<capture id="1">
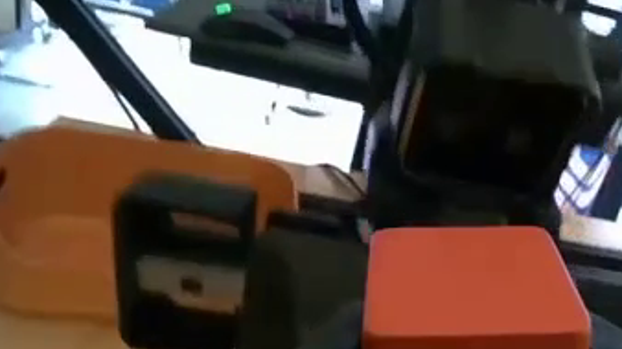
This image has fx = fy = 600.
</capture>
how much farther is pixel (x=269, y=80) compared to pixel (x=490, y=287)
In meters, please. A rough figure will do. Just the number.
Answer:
0.81
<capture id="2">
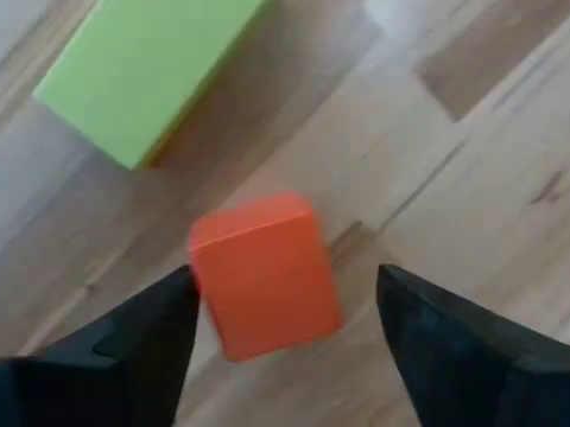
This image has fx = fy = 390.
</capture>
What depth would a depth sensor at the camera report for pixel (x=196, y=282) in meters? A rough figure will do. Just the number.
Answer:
0.09
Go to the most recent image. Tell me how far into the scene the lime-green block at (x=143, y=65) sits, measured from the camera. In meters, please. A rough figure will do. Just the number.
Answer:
0.09
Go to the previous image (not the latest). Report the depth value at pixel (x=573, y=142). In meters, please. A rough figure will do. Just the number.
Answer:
0.15
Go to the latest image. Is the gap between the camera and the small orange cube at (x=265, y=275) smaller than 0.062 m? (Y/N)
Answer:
N
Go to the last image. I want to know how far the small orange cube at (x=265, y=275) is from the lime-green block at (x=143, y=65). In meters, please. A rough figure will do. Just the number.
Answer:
0.05
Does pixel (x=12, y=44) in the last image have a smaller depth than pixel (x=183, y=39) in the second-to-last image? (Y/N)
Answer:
Y
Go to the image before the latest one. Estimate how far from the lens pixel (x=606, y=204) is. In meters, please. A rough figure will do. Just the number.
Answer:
2.44
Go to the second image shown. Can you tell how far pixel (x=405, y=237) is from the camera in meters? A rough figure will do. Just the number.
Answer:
0.12
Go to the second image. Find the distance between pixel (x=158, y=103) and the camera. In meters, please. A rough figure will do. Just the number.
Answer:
0.09
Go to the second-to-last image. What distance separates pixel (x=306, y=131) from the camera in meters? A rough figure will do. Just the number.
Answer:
2.65
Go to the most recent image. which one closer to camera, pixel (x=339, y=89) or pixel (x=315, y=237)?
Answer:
pixel (x=315, y=237)
